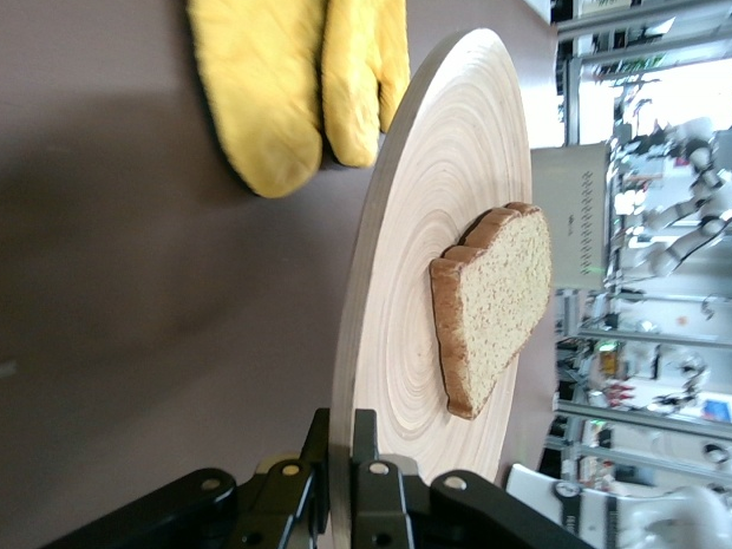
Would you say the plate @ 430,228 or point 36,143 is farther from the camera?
The plate @ 430,228
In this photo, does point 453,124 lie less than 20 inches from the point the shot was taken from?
Yes
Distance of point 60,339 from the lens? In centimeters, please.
19.6 centimeters
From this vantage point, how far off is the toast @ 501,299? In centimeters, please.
29.8 centimeters
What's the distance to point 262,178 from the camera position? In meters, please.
0.276 meters
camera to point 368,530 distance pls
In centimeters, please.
8.7 centimeters
